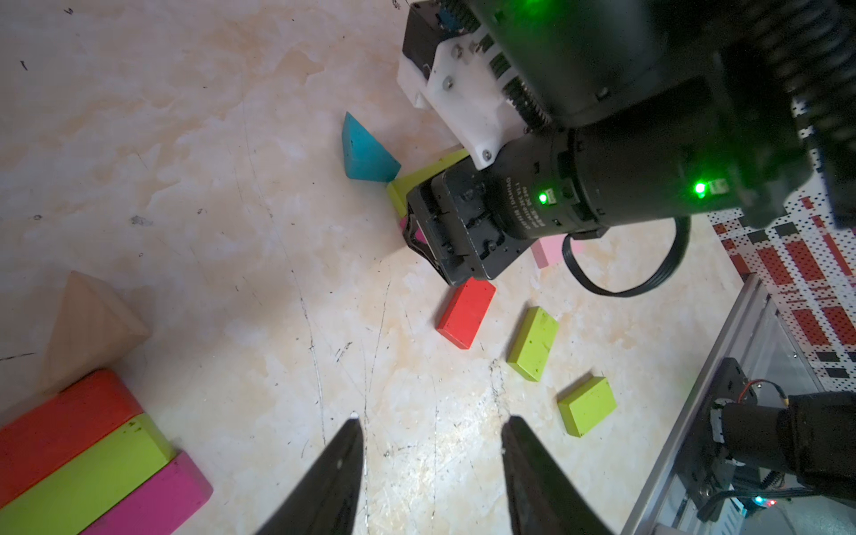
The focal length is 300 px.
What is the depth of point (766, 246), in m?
0.497
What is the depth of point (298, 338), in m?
0.215
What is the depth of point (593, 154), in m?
0.118
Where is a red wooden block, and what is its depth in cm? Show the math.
Position in the image: (465, 313)
Edges: (449, 303), (483, 318)
Span in pixels = √((483 - 449)² + (318 - 303)²) = 37 px
Real span ≈ 3.3 cm
Depth = focal length × real span / span in pixels = 300 × 3.3 / 37 = 26.8 cm
